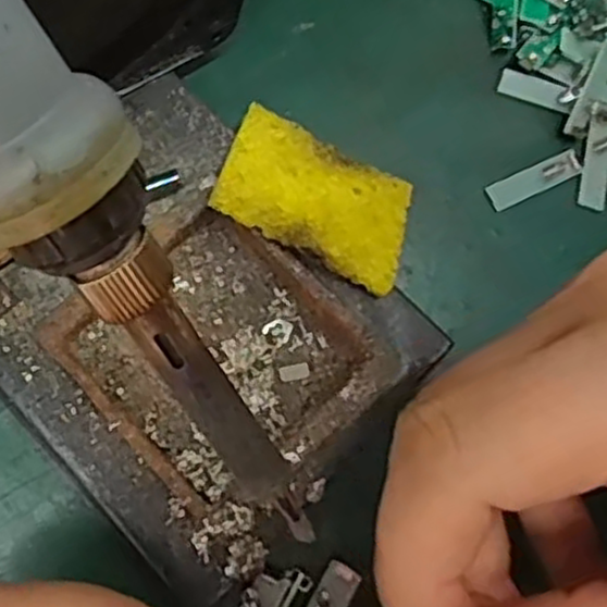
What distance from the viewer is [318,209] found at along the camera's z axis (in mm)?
226

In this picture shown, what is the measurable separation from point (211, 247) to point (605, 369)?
123 mm

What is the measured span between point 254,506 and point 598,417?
100 millimetres

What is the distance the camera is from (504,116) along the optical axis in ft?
0.880

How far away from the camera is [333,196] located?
0.231m

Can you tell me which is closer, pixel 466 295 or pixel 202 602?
pixel 202 602

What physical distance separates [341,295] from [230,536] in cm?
7.1

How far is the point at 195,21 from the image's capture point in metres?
0.217

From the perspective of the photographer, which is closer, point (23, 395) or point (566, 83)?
point (23, 395)

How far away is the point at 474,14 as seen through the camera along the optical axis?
27.2cm

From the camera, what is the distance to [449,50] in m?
0.270

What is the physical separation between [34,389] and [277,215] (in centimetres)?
8.1

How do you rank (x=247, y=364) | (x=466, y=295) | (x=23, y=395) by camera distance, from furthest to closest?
(x=466, y=295) > (x=247, y=364) > (x=23, y=395)

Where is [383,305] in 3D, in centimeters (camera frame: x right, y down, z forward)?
(2.1, 0.0, 23.2)

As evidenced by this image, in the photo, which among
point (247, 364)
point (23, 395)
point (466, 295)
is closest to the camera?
point (23, 395)

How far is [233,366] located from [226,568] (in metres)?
0.051

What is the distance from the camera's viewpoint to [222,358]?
0.728 feet

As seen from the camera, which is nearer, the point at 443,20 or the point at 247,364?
the point at 247,364

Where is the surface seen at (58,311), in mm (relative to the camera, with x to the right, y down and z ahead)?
(-67, 2, 207)

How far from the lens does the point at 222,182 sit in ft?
0.704

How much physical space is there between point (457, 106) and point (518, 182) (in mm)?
32

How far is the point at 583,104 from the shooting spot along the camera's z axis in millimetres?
264

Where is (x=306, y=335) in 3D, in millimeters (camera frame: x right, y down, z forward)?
(0, 9, 232)
